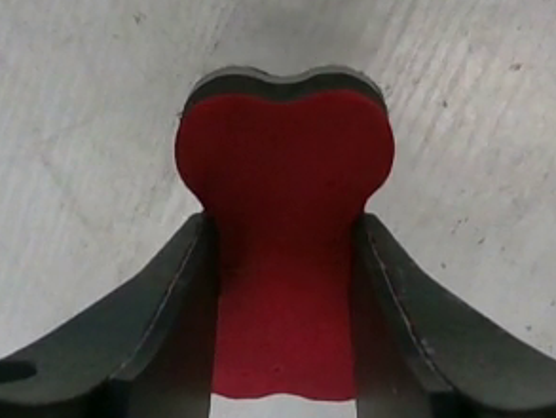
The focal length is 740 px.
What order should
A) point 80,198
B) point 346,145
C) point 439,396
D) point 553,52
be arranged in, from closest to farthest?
point 439,396 < point 346,145 < point 553,52 < point 80,198

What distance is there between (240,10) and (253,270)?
0.104 metres

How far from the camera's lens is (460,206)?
0.236 meters

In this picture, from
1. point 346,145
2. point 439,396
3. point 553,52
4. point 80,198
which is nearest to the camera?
point 439,396

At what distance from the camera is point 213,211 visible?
0.448 ft

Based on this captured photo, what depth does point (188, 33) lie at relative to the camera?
0.729ft

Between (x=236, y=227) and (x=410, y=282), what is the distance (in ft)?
0.138

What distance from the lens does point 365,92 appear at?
0.422 feet

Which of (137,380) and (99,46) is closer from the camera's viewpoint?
(137,380)

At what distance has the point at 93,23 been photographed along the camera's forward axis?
222 mm

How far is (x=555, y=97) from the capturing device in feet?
0.735

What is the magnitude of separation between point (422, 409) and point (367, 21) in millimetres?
171

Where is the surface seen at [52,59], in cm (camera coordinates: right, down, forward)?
(-7.0, -4.6, 22.6)

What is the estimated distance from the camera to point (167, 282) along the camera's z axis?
106mm

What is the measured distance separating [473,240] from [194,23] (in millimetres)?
112

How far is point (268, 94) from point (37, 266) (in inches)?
5.84

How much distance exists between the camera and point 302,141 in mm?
129

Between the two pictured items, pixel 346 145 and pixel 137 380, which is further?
pixel 346 145

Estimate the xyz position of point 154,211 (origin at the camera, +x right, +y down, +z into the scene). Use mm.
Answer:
(-40, 1, 241)

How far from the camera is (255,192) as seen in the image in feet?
0.441

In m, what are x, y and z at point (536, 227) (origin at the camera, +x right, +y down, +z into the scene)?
(0.083, 0.005, 0.237)

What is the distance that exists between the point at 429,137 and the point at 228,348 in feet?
0.355

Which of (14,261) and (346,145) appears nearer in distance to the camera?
(346,145)
